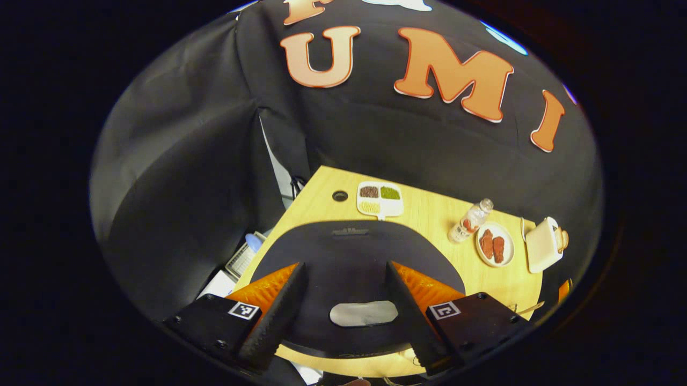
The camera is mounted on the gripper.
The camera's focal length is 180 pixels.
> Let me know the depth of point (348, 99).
~525mm
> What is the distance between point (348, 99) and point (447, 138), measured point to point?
~375mm
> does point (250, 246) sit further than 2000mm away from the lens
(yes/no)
no
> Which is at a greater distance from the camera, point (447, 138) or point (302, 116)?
point (302, 116)
